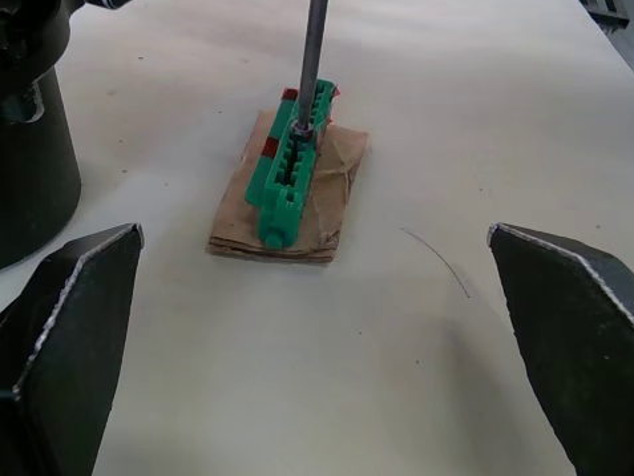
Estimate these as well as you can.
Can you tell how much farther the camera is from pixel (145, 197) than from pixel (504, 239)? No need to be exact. 2cm
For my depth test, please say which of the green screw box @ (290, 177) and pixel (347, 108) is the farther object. pixel (347, 108)
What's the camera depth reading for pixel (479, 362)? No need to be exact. 10cm
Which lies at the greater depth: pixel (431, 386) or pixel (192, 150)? pixel (192, 150)
